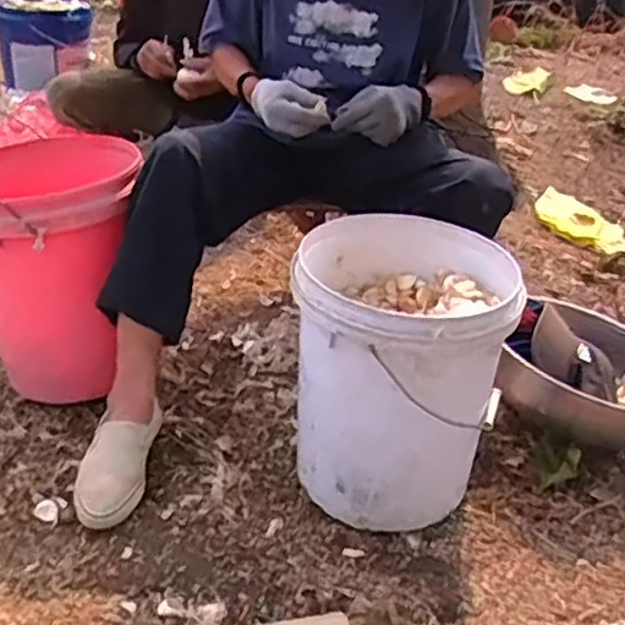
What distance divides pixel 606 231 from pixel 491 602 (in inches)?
58.01

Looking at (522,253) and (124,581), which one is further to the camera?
(522,253)

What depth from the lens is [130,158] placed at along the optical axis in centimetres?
129.6

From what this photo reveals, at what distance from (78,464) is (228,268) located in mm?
674

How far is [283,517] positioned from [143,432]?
246 mm

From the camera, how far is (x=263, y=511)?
3.798 feet

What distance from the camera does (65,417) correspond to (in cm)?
131.8

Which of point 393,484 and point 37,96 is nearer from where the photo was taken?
point 393,484

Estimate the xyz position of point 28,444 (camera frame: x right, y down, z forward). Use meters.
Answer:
(-0.447, 0.206, 1.255)

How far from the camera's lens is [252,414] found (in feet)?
4.421

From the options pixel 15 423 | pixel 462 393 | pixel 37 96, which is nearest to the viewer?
pixel 462 393

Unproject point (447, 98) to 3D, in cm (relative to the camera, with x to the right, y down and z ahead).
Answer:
(27.4, -43.6, 152.5)

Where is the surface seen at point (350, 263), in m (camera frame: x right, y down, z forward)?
(0.061, -0.079, 1.224)

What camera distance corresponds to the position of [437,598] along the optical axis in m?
1.041

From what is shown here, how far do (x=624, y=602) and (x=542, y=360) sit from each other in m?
0.383

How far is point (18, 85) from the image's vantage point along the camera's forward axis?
2.528 m

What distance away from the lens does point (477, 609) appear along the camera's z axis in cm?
102.8

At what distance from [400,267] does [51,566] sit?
2.152 feet

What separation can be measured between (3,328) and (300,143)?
59.9 centimetres

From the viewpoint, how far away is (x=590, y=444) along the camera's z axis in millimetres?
1279

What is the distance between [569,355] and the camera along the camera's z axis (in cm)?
127.5

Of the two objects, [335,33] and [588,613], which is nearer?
[588,613]

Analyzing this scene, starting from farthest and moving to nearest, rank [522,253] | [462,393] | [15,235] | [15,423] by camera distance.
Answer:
[522,253]
[15,423]
[15,235]
[462,393]
